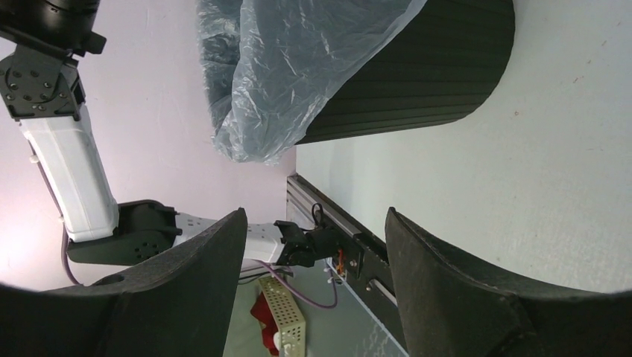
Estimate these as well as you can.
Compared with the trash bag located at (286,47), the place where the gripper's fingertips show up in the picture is lower.
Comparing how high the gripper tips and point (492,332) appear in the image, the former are higher.
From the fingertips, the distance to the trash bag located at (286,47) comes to 11.1cm.
